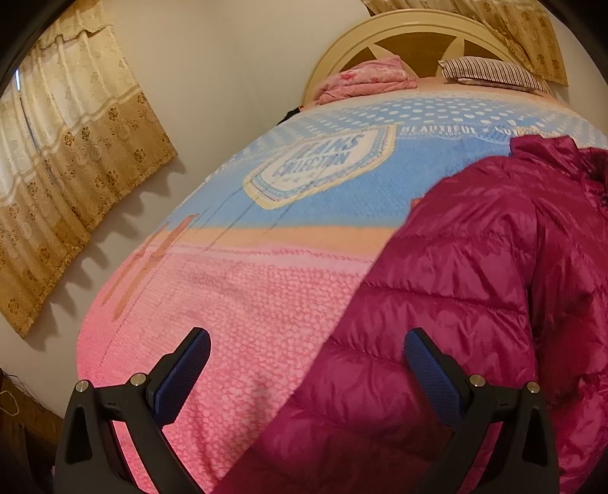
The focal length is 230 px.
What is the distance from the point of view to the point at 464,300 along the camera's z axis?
4.51 inches

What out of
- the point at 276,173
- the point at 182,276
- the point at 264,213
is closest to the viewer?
the point at 182,276

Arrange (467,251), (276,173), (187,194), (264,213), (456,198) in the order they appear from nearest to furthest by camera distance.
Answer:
(467,251)
(456,198)
(264,213)
(276,173)
(187,194)

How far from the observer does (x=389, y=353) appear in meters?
0.122

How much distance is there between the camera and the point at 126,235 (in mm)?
1063

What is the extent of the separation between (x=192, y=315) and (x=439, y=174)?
0.341 meters

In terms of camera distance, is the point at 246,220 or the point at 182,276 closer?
the point at 182,276

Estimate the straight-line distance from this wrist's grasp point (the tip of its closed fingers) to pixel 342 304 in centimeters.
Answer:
5.7

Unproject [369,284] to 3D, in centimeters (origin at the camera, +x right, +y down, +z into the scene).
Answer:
(4.6, 1.7, 16.2)

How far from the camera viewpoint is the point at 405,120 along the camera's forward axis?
17.65 inches

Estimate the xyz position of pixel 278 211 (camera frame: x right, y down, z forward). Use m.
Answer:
(-0.038, -0.071, 0.326)

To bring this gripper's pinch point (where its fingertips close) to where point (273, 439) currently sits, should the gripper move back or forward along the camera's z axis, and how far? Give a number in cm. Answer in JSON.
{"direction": "back", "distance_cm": 2.0}

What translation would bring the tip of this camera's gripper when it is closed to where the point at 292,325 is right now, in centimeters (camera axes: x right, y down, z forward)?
(-1.0, 1.7, 5.2)

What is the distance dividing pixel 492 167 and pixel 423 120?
1.120 ft

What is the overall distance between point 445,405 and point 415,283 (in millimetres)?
86

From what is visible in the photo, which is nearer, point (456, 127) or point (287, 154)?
point (456, 127)

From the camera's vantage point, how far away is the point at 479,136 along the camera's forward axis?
28.9cm

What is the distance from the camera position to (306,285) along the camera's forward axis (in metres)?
0.208

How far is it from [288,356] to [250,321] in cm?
5.4

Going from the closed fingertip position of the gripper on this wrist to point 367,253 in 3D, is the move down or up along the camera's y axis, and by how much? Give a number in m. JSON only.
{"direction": "up", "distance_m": 0.041}

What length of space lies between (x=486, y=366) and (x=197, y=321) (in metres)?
0.250

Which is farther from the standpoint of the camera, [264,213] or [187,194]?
[187,194]

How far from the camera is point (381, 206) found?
251mm

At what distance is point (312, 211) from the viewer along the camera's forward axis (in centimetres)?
29.4

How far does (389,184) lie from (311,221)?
0.113 metres

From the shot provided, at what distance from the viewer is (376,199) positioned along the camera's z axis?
262mm

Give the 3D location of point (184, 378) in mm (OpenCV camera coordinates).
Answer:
(-50, 49, 79)
